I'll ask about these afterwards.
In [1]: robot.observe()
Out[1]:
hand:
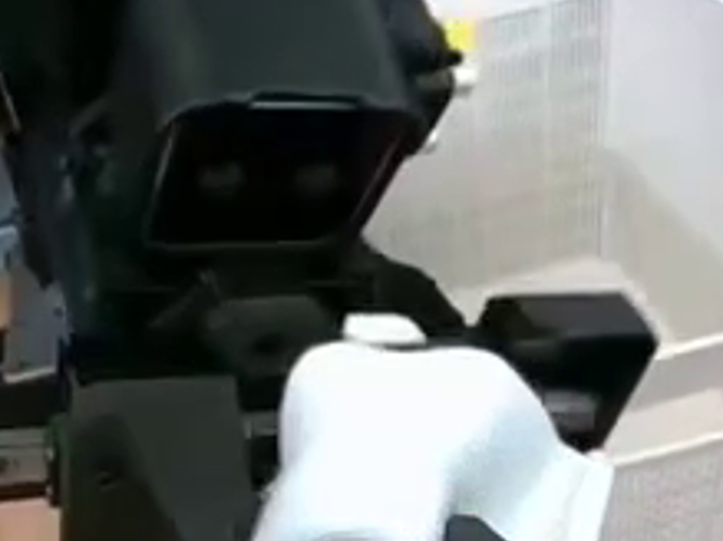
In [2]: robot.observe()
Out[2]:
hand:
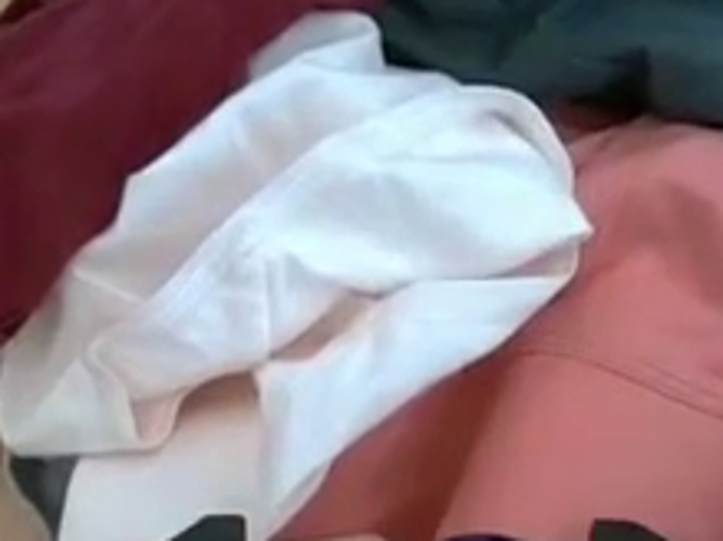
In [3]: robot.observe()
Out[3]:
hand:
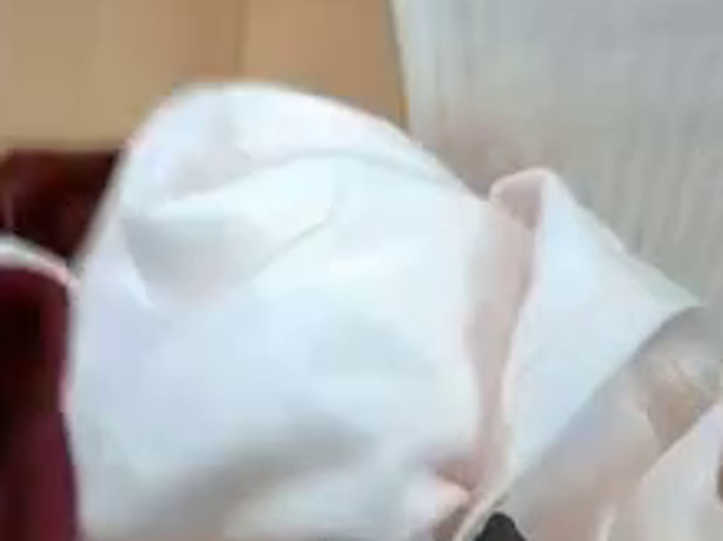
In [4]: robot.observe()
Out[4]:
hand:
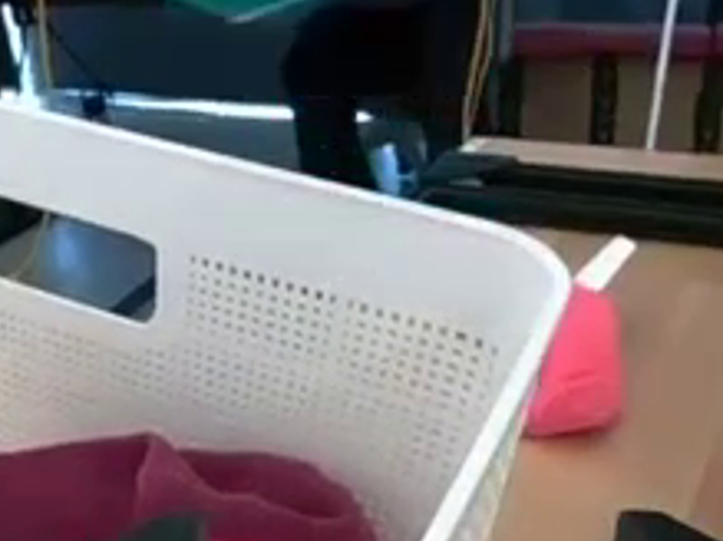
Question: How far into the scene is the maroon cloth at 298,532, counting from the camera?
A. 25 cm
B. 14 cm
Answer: A

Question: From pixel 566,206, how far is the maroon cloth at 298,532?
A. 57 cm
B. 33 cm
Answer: A

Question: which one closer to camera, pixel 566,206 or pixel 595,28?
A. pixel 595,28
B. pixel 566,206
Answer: B

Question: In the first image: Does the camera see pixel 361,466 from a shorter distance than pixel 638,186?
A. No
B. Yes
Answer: B

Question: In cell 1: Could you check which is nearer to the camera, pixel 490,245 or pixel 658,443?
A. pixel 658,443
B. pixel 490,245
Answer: A

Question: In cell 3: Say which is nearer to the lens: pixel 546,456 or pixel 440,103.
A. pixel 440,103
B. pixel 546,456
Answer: B

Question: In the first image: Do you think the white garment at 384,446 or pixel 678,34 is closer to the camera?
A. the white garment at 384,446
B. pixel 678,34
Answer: A

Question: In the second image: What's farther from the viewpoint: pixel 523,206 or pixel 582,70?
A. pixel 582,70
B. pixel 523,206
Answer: A

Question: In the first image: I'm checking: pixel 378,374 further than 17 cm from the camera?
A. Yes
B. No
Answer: B

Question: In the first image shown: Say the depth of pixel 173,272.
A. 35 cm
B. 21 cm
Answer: B

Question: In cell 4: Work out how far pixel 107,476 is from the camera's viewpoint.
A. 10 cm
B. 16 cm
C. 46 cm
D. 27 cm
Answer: D

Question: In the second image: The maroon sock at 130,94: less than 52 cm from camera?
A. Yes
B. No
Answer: A

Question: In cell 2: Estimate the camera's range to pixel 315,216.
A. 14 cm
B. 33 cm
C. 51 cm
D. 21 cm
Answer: D

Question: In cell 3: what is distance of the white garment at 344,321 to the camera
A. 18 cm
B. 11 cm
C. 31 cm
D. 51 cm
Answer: B

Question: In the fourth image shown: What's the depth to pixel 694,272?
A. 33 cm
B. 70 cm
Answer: B

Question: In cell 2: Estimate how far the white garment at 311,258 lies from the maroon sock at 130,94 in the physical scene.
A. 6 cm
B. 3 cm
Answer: A

